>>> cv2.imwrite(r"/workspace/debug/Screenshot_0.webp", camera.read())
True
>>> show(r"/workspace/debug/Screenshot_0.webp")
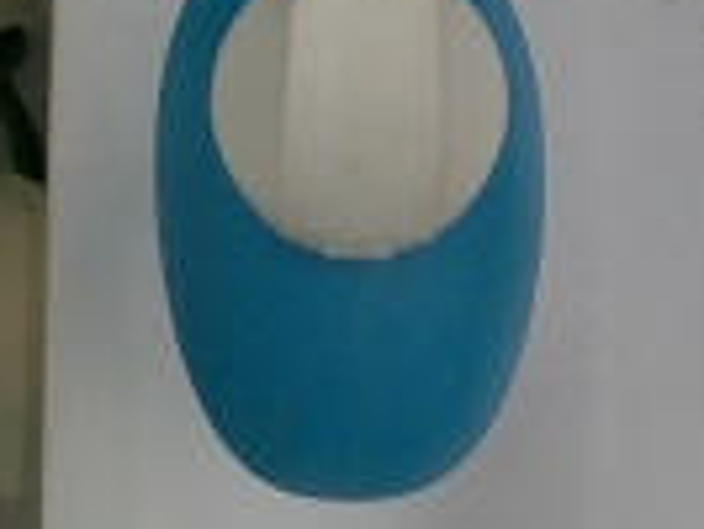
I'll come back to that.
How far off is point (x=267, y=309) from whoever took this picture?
0.146 metres
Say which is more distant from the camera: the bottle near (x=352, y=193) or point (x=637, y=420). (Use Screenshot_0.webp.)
point (x=637, y=420)
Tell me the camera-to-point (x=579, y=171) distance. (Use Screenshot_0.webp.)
0.312 metres
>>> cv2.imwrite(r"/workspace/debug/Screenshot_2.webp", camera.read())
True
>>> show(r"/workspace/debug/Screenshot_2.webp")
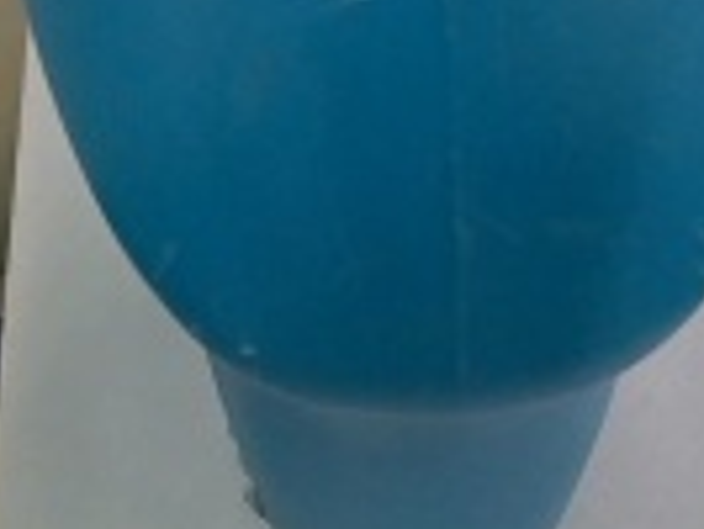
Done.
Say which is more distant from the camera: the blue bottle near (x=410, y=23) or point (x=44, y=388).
point (x=44, y=388)
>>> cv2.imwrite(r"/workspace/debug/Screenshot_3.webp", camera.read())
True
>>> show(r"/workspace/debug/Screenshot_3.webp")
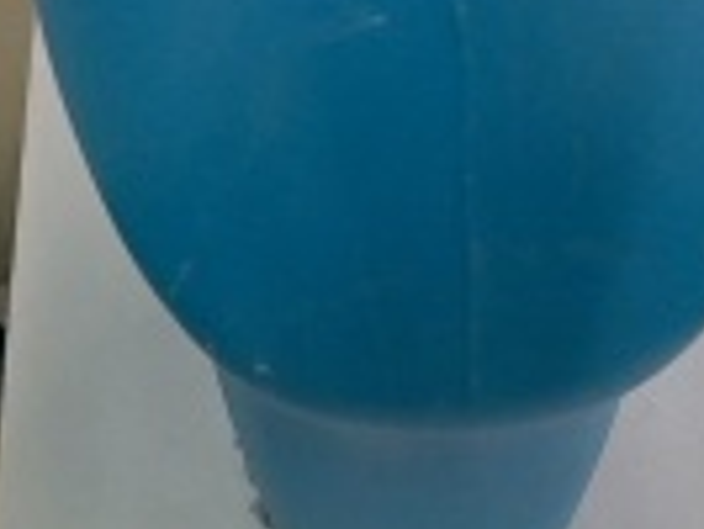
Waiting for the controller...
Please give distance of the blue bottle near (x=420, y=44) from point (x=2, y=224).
0.384 metres
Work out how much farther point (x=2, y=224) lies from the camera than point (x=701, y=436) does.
0.212 metres
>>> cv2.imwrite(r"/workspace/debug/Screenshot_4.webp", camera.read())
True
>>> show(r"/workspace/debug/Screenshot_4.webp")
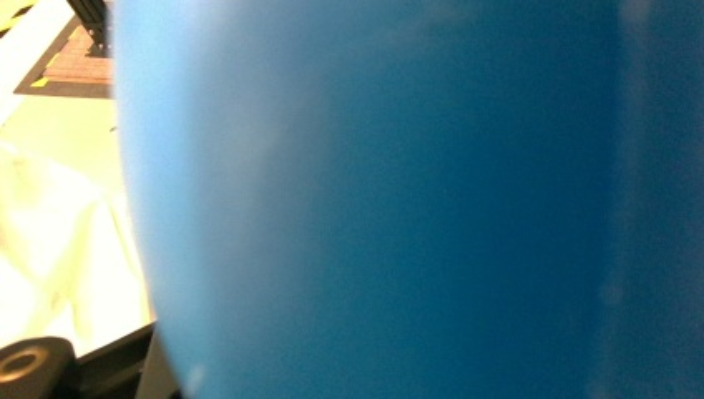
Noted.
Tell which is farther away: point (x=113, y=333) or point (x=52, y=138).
point (x=52, y=138)
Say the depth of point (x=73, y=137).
1.155 metres
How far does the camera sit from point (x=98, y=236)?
0.356 metres
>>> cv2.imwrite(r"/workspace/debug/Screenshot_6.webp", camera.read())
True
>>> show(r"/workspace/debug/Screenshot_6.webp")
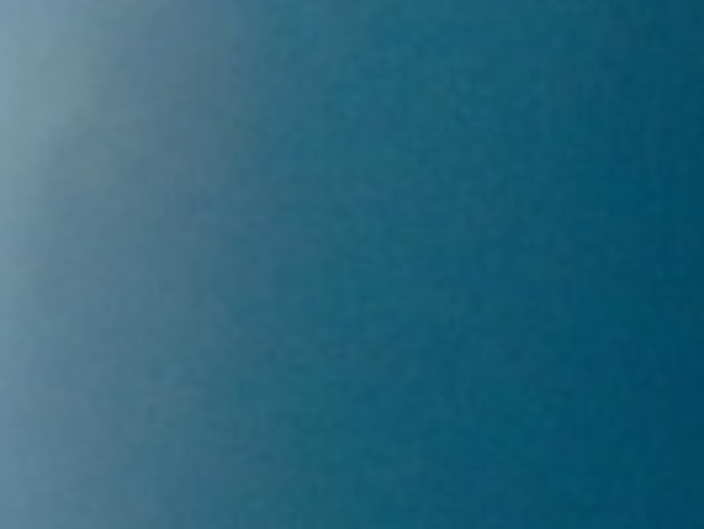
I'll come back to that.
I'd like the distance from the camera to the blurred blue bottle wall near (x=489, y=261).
0.044 metres
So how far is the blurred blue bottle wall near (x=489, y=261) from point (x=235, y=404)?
0.011 metres
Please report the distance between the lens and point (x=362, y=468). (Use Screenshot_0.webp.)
0.159 metres
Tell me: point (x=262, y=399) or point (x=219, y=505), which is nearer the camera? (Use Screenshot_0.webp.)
point (x=262, y=399)
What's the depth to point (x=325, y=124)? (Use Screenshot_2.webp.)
0.062 metres
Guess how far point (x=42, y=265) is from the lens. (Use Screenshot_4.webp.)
0.308 metres
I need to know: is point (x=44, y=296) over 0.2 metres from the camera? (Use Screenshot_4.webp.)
yes
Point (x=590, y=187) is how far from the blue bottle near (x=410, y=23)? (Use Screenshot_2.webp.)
0.014 metres
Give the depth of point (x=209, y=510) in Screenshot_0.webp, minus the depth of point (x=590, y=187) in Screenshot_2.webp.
0.241 metres
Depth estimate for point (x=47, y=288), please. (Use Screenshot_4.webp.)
0.303 metres
